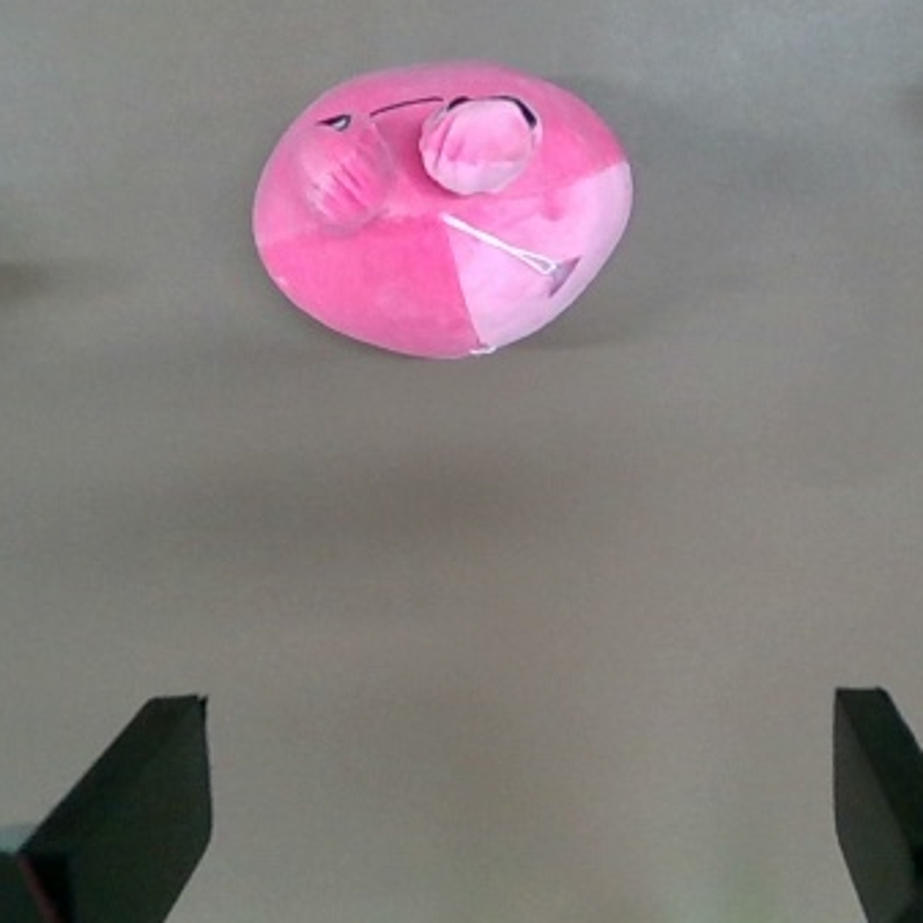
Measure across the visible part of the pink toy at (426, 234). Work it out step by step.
Actual size ≈ 15.3 cm
Edges: (372, 344), (509, 69)
Apparent size = sqrt((509 - 372)^2 + (344 - 69)^2) = 307 px
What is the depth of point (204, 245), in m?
0.625
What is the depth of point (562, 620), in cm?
66.1
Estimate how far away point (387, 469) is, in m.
0.646
